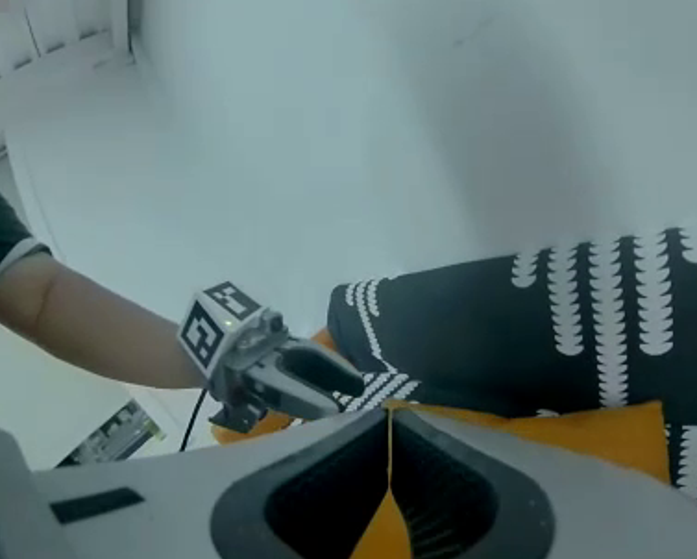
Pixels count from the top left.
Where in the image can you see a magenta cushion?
The camera can't see the magenta cushion from here.
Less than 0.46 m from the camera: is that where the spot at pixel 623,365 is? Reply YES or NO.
YES.
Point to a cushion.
614,441
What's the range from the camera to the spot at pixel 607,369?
0.268 m.
